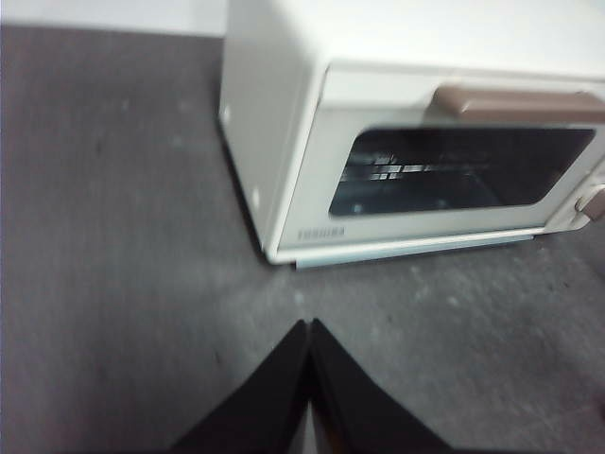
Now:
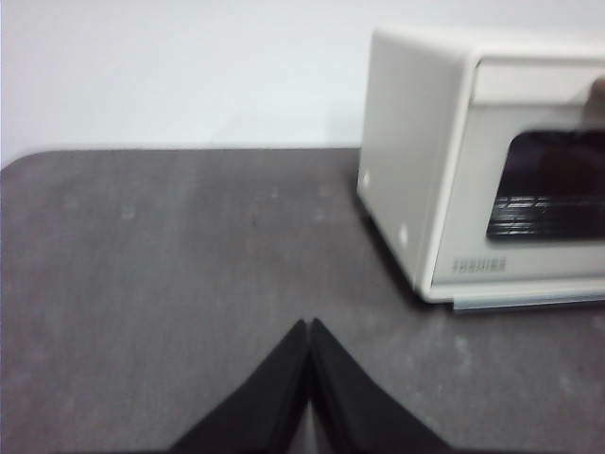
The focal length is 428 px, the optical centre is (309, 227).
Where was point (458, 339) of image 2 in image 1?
[296, 295]
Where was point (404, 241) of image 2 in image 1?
[256, 205]
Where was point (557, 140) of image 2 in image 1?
[397, 136]
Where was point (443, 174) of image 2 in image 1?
[290, 163]
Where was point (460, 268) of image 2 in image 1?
[304, 236]
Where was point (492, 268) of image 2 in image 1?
[333, 234]
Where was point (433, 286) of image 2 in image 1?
[279, 251]
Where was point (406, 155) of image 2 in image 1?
[261, 119]
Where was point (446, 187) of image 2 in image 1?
[293, 175]
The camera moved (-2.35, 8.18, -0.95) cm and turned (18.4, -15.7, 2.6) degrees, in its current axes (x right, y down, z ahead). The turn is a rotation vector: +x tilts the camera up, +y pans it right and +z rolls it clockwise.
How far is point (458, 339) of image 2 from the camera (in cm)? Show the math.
In image 1: (296, 295)
Lens distortion: small
Without the rotation = (296, 295) rotated by (-18.4, 15.7, -2.6) degrees = (429, 453)
Disparity in y = 453 - 339 = 114 px
Pixels from centre = 453 - 227 = 226 px
Depth = (focal length · move down - pixels from centre · move ahead) / disparity = (428 · 8.18 - 226 · (-0.95)) / 114 = (3501.04 - (-214.7)) / 114 = 3715.74 / 114 = 32.6 cm
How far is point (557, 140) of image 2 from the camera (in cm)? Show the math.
In image 1: (397, 136)
Lens distortion: small
Without the rotation = (397, 136) rotated by (-18.4, 15.7, -2.6) degrees = (526, 267)
Disparity in y = 267 - 140 = 127 px
Pixels from centre = 267 - 227 = 40 px
Depth = (focal length · move down - pixels from centre · move ahead) / disparity = (428 · 8.18 - 40 · (-0.95)) / 127 = (3501.04 - (-38)) / 127 = 3539.04 / 127 = 27.9 cm
